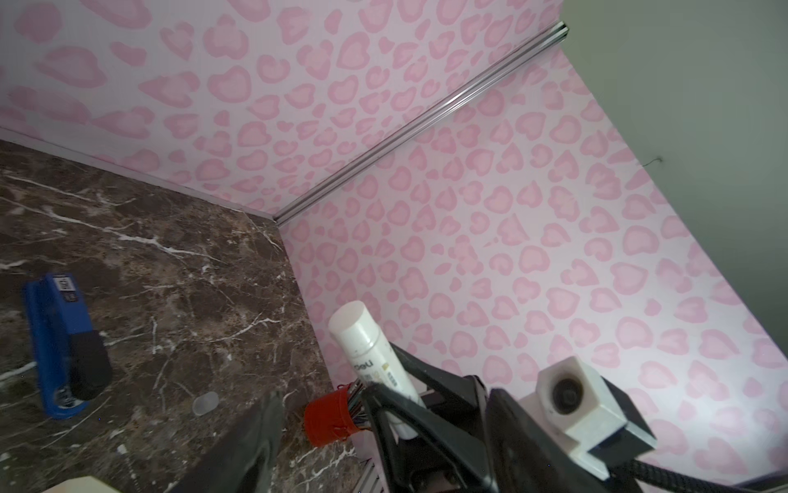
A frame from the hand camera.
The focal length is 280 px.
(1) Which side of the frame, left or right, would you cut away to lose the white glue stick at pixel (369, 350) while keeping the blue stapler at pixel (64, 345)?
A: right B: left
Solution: A
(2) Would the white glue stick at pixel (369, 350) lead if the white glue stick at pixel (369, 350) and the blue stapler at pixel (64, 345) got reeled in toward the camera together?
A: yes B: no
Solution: A
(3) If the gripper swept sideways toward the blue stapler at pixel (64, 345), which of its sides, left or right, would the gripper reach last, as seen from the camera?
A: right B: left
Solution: B
